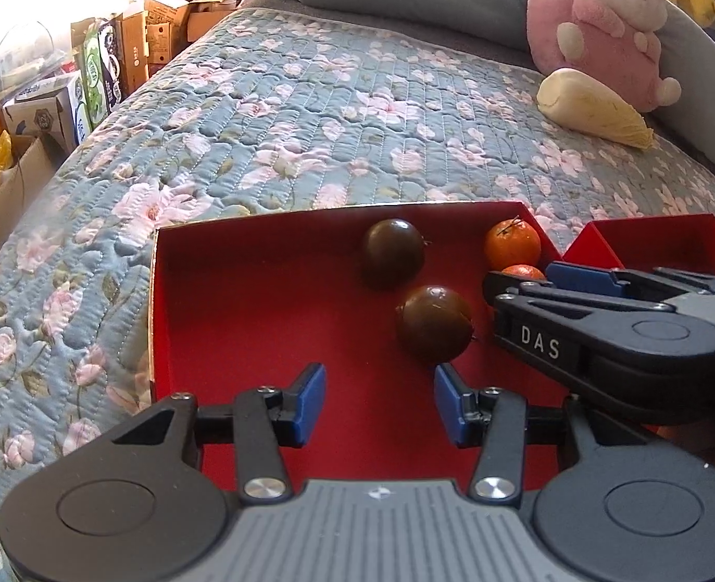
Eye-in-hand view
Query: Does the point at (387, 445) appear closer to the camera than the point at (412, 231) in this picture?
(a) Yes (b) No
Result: (a)
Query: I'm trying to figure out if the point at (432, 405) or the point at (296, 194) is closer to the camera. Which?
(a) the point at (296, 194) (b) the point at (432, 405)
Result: (b)
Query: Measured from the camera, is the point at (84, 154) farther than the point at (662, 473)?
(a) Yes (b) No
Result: (a)
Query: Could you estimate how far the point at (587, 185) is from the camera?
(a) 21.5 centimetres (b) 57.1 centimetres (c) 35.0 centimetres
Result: (c)
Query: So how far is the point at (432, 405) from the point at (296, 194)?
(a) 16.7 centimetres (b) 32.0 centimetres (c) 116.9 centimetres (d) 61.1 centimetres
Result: (a)
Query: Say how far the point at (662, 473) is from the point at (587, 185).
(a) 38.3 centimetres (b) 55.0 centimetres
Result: (a)
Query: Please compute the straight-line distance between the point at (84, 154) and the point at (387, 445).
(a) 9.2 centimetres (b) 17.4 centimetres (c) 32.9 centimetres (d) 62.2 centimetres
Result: (c)
